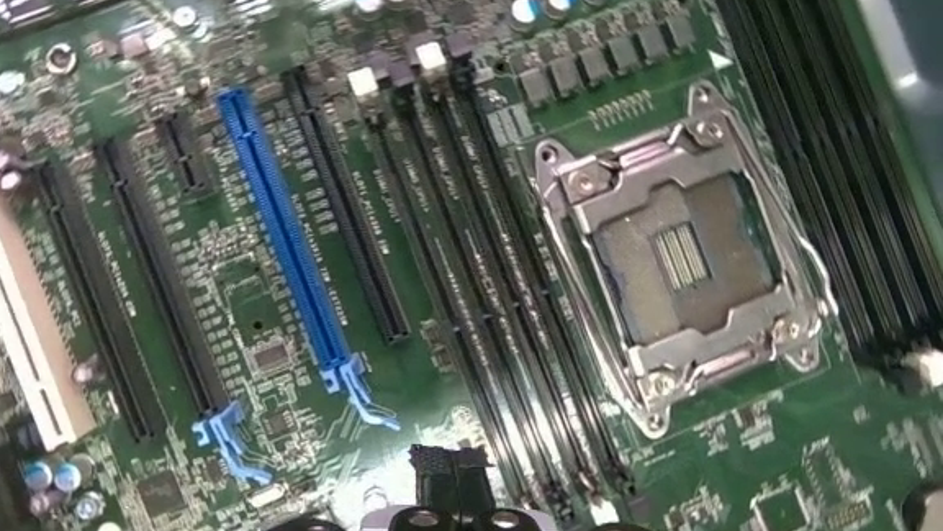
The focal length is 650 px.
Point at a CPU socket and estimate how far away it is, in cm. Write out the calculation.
Location: (690, 263)
Edge pixels: (639, 137), (733, 375)
Size in the image = √((733 - 639)² + (375 - 137)²) = 256 px
Real size ≈ 8.3 cm
Depth = focal length × real size / size in the image = 650 × 8.3 / 256 = 21.1 cm
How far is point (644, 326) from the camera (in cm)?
20.9
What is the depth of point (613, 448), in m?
0.207
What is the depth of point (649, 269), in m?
0.209
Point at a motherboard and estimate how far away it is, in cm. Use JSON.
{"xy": [449, 172], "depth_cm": 20.7}
